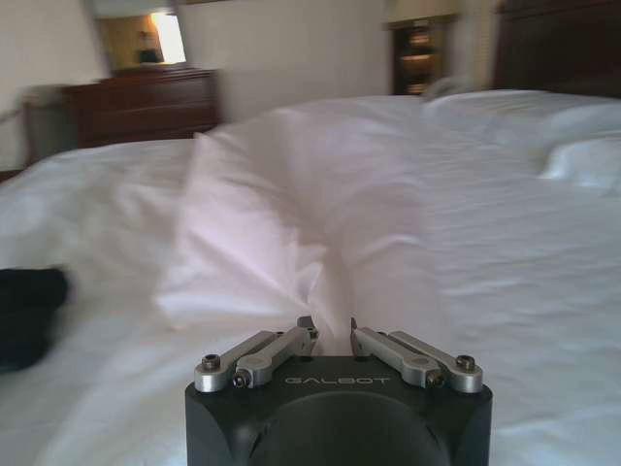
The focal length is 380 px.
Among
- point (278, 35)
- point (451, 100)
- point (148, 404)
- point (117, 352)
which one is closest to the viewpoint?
point (148, 404)

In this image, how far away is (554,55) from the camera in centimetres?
149.0

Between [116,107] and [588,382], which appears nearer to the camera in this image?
[588,382]

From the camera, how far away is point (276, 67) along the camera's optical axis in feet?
10.978

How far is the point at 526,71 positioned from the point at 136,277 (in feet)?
5.921

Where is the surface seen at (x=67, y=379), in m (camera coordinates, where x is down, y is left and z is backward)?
(0.162, 0.269, -0.426)

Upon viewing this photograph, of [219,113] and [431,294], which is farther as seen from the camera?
[219,113]

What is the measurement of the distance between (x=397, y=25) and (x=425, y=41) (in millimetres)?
188

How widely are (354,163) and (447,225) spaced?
26.8cm

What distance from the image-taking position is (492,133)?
130.6 cm

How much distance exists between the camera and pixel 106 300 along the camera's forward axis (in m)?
0.559

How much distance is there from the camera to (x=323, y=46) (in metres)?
3.324

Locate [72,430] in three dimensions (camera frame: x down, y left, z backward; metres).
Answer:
(0.189, 0.227, -0.366)

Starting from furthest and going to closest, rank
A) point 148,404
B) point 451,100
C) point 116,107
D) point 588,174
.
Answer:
1. point 116,107
2. point 451,100
3. point 588,174
4. point 148,404

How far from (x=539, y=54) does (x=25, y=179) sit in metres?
2.032

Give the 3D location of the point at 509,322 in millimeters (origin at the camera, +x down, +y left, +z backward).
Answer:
(111, -260, -481)

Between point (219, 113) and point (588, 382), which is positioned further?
point (219, 113)

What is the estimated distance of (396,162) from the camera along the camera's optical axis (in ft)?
2.199

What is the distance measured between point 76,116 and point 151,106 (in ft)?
1.871

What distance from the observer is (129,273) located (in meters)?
0.633

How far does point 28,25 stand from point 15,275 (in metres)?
3.451

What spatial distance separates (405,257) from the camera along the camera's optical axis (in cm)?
42.9

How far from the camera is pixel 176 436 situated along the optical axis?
35.6 centimetres
